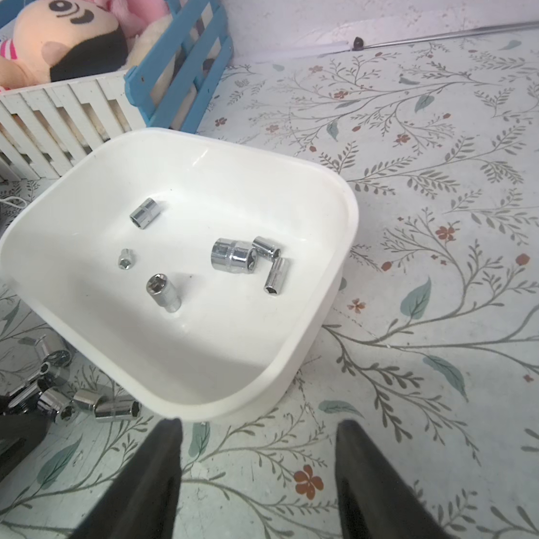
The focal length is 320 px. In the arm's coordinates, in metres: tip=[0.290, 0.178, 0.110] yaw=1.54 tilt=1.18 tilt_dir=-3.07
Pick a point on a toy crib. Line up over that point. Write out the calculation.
Toy crib: at (27, 132)
Where the gripper would land: (299, 489)
Offset right in the picture ~ -0.280 m
Offset up in the picture ~ 0.314 m
Picture right, in the arm's axes = (cos(yaw), sin(yaw)) = (cos(1.54), sin(1.54)) = (0.031, 1.000)
Picture up, in the arm's axes = (-sin(yaw), cos(yaw)) = (-1.000, 0.031)
Move = offset right * picture right + offset up * picture up = -0.280 * (0.031, 1.000) + 0.314 * (-1.000, 0.031) = (-0.323, -0.270) m
Target = tip + move = (0.290, 0.178) + (-0.323, -0.270) = (-0.033, -0.092) m
Distance to move = sqrt((-0.323)**2 + (-0.270)**2) = 0.421 m
Lined up to begin with (within 0.02 m)? 0.421 >= 0.02, so no
